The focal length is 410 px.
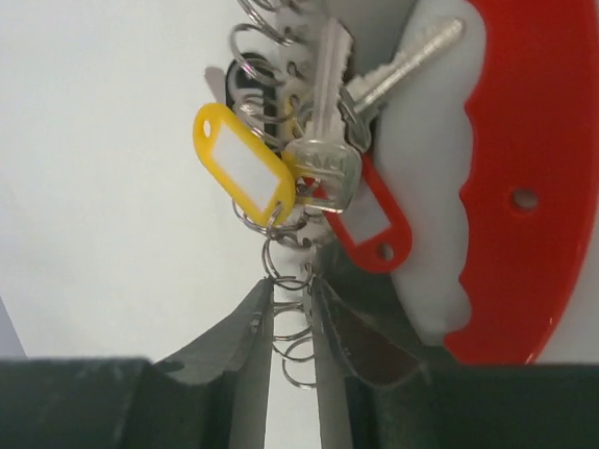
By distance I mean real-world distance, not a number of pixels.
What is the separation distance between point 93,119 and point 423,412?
25.4 cm

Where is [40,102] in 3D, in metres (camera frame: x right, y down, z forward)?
(-0.178, -0.084, 0.278)

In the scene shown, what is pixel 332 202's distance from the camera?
128 millimetres

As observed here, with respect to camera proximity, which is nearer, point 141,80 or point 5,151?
point 141,80

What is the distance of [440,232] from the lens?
0.386ft

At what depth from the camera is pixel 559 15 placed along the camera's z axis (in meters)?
0.09

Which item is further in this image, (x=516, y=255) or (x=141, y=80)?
(x=141, y=80)

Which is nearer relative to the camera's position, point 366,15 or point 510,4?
point 510,4

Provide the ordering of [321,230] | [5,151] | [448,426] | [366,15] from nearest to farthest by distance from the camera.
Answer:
[448,426]
[366,15]
[321,230]
[5,151]

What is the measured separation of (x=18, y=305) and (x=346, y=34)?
608 mm

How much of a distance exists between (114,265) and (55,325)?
232 millimetres

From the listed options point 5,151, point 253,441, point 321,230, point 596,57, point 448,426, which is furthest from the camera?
point 5,151

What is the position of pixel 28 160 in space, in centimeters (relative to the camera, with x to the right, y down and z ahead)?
(-22.3, -5.2, 33.1)

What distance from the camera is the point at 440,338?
0.410ft

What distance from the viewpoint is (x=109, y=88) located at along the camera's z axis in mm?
213

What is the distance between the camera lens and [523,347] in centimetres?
10.5

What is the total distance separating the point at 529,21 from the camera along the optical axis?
0.09 metres

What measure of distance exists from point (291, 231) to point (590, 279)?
9.1 cm

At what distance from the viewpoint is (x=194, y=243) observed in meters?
0.21

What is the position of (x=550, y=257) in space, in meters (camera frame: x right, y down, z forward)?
(0.059, 0.008, 0.095)

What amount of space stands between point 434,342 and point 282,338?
7.5 cm

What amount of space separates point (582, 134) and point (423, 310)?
65 millimetres

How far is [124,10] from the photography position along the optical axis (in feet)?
0.61
